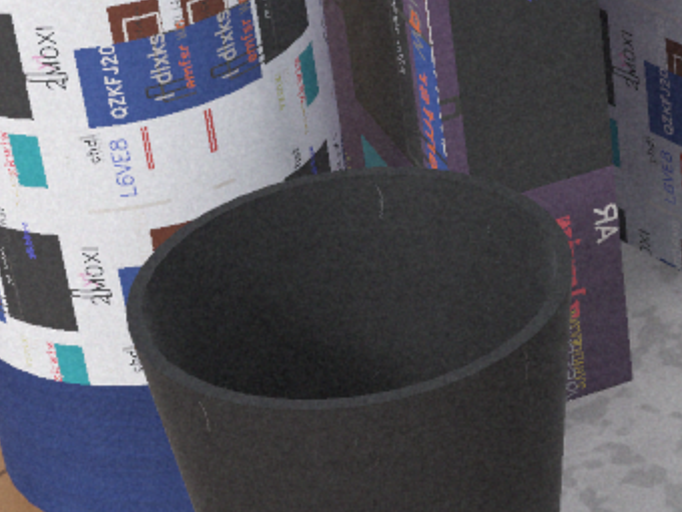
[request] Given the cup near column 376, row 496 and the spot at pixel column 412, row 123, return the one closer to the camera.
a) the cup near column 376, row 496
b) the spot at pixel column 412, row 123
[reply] a) the cup near column 376, row 496
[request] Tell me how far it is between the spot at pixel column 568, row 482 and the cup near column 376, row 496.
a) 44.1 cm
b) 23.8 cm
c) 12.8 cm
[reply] c) 12.8 cm
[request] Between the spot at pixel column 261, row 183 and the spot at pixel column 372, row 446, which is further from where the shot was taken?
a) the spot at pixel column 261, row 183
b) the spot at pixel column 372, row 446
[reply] a) the spot at pixel column 261, row 183
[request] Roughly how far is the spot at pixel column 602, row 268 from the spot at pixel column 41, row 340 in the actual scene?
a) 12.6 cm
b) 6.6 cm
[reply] a) 12.6 cm
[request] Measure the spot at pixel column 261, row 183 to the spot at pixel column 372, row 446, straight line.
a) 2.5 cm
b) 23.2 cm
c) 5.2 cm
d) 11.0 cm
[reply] d) 11.0 cm
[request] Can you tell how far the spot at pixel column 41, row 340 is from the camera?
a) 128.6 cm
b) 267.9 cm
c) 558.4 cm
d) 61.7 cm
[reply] d) 61.7 cm
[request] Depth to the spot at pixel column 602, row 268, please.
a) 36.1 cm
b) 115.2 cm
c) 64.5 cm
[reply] c) 64.5 cm
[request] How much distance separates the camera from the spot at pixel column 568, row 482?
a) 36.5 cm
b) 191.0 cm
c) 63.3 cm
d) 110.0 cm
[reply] c) 63.3 cm
